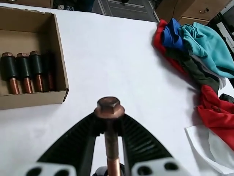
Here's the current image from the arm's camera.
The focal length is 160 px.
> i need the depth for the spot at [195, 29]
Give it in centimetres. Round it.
Somewhere near 42 cm.
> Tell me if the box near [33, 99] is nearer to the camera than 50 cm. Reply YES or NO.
YES
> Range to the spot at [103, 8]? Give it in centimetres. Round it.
That's 147 cm.
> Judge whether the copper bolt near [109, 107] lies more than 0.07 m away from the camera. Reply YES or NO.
YES
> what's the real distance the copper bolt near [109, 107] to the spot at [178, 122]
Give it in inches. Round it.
approx 12 in
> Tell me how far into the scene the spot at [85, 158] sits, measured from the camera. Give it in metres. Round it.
It's about 0.08 m away.
